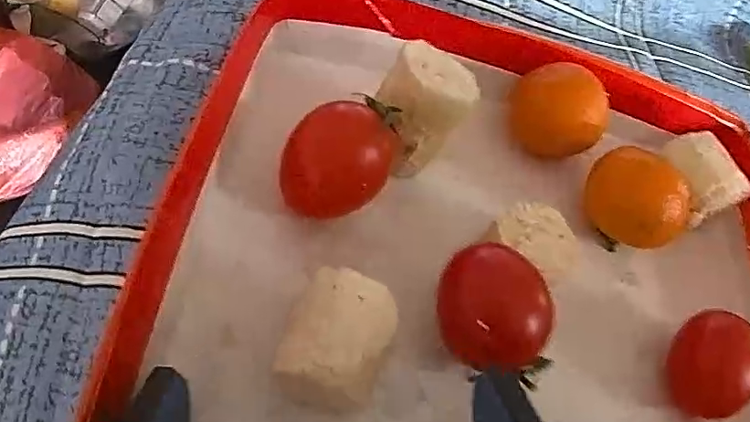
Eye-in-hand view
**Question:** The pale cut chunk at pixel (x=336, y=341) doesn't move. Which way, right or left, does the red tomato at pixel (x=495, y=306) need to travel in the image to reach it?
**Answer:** Left

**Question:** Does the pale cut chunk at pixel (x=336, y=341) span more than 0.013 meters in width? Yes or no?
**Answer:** Yes

